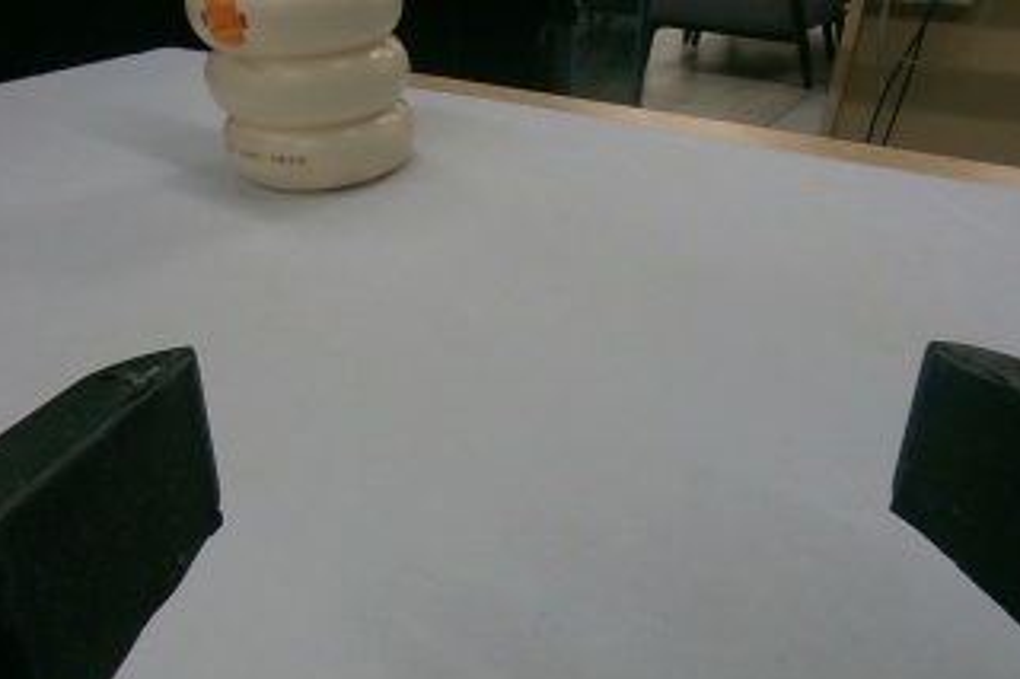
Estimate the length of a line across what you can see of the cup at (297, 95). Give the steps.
True size ≈ 9.2 cm
Edge pixels: (215, 95), (403, 95)
Apparent size = 403 - 215 = 188 px
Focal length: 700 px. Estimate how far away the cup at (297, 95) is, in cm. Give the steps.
Distance = focal length × true size / apparent size = 700 × 9.2 / 188 = 34.3 cm
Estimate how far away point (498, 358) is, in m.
0.239
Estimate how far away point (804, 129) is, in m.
2.611
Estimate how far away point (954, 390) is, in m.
0.080
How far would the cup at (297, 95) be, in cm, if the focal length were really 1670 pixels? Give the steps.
Distance = focal length × true size / apparent size = 1670 × 9.2 / 188 = 81.7 cm
